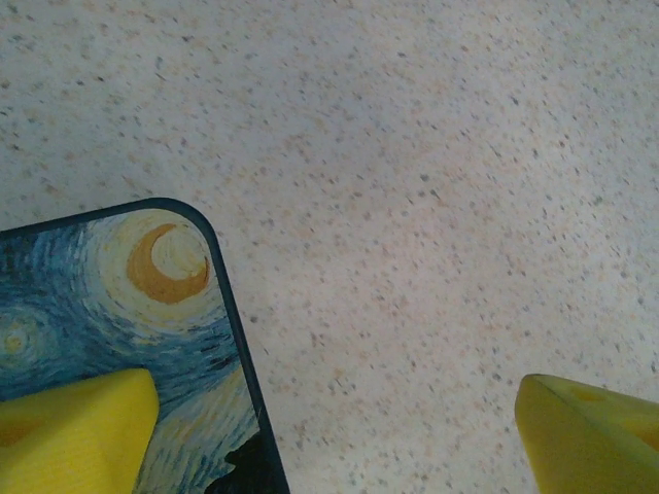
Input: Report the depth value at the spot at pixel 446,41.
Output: I'd estimate 22.5 cm.
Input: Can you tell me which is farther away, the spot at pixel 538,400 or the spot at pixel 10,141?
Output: The spot at pixel 10,141, it's more distant.
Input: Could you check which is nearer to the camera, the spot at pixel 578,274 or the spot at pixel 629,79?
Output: The closer one is the spot at pixel 578,274.
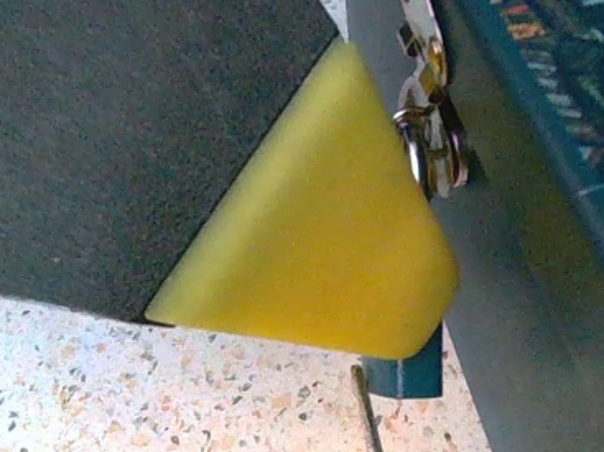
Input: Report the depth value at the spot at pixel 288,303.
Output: I'd estimate 7.2 cm.
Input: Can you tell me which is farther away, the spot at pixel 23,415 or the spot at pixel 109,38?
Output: The spot at pixel 23,415, it's more distant.
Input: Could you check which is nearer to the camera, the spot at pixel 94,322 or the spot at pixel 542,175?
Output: The closer one is the spot at pixel 542,175.
